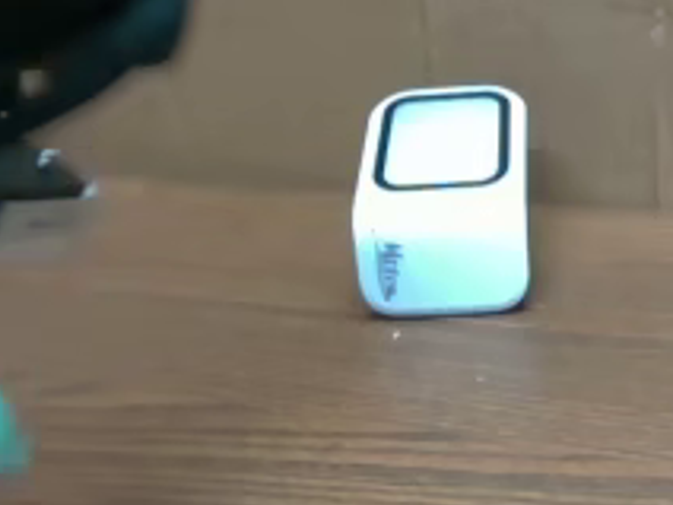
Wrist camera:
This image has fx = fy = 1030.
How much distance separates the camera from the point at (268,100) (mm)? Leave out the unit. 746
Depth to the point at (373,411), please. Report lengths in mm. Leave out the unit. 472
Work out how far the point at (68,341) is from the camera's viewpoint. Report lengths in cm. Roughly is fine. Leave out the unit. 58
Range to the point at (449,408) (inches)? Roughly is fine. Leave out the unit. 18
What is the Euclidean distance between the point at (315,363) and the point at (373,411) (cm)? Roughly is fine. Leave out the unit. 6
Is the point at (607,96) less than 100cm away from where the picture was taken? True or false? True
